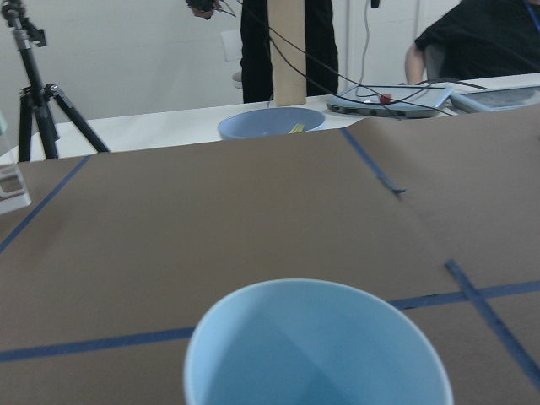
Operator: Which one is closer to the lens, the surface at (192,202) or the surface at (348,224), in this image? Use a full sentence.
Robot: Of the surface at (192,202) and the surface at (348,224), the lower depth value goes to the surface at (348,224).
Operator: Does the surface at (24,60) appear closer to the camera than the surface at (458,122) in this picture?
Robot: no
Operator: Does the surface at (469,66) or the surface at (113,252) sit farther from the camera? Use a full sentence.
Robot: Between the surface at (469,66) and the surface at (113,252), the greater distance from the camera belongs to the surface at (469,66).
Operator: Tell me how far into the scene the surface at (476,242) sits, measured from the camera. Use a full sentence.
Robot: The estimated depth of the surface at (476,242) from the camera is 327 mm.
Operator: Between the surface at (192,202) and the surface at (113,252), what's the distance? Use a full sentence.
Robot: The actual distance between the surface at (192,202) and the surface at (113,252) is close to 106 mm.
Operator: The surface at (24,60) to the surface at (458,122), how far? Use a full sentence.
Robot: The estimated distance from the surface at (458,122) to the surface at (24,60) is 739 mm.
